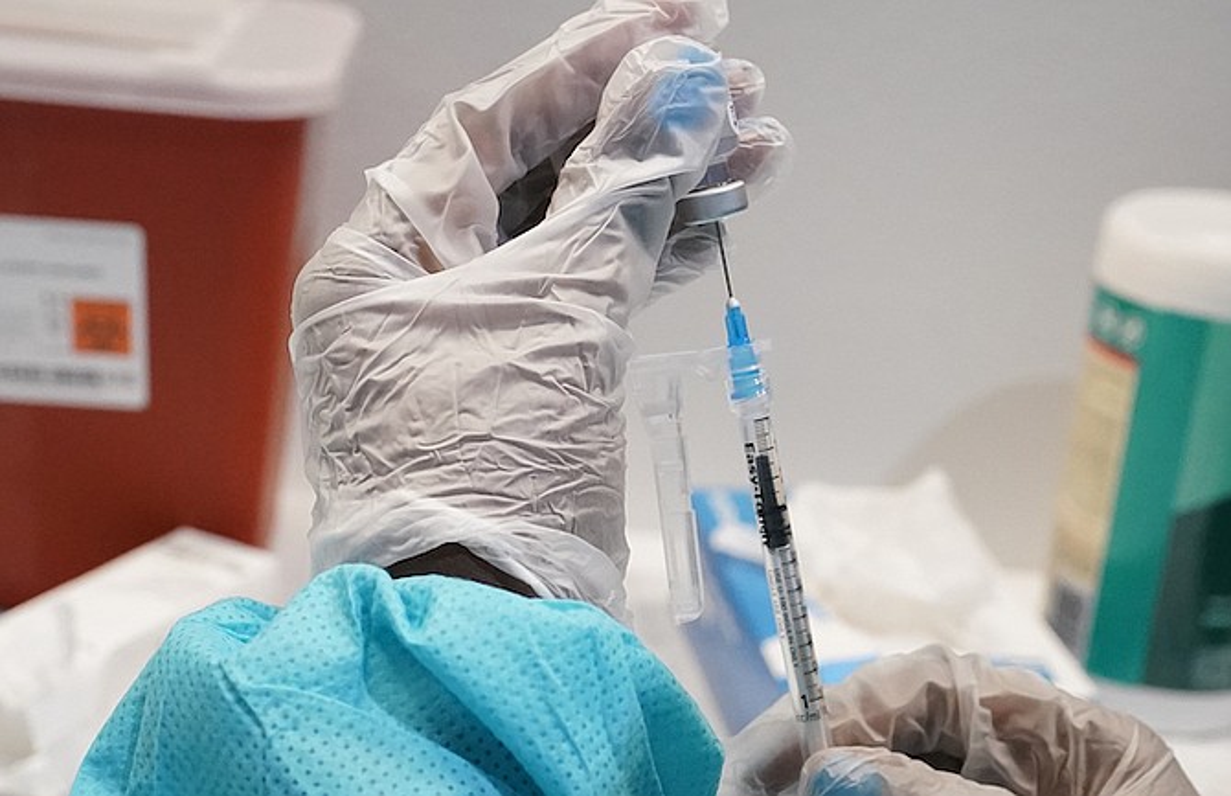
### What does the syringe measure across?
6 millimeters

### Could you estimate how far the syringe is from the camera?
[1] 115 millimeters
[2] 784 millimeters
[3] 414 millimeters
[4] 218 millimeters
3

